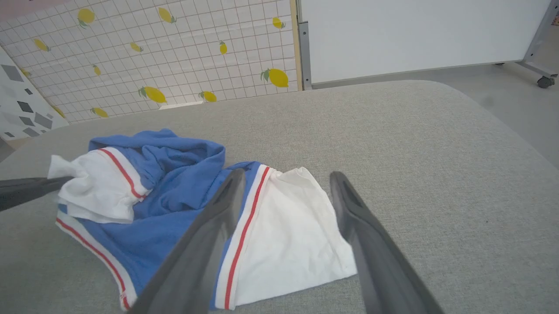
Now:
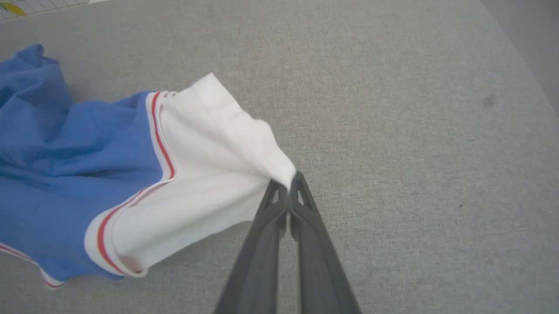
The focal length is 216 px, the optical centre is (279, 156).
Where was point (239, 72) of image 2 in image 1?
[300, 142]
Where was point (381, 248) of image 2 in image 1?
[432, 255]
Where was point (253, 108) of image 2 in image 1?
[314, 163]
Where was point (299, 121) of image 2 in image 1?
[348, 169]
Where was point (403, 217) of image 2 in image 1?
[444, 231]
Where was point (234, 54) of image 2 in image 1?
[295, 132]
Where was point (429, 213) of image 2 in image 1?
[463, 228]
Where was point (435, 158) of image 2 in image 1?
[456, 190]
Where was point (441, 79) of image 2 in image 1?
[445, 140]
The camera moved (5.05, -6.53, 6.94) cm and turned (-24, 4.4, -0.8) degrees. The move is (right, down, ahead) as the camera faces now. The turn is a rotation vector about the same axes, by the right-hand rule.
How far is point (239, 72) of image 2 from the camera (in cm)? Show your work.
In image 1: (300, 142)
Lens distortion: small
With the camera's turn undone = (300, 142) rotated by (24, -4.4, 0.8) degrees = (286, 43)
Disparity in x = 286 − 239 = 47 px
Pixels from centre = 286 − 279 = 7 px
Depth = (focal length × move right − pixels from centre × move ahead) ÷ disparity = (216 × 5.05 − 7 × 6.94) ÷ 47 = (1090.8 − 48.58) ÷ 47 = 1042.22 ÷ 47 = 22.2 cm
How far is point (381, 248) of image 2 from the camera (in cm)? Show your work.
In image 1: (432, 255)
Lens distortion: small
With the camera's turn undone = (432, 255) rotated by (24, -4.4, 0.8) degrees = (396, 158)
Disparity in y = 158 − 248 = -90 px
Pixels from centre = 158 − 156 = 2 px
Depth = (focal length × move down − pixels from centre × move ahead) ÷ disparity = (216 × (-6.53) − 2 × 6.94) ÷ (-90) = (-1410.48 − 13.88) ÷ (-90) = -1424.36 ÷ (-90) = 15.8 cm
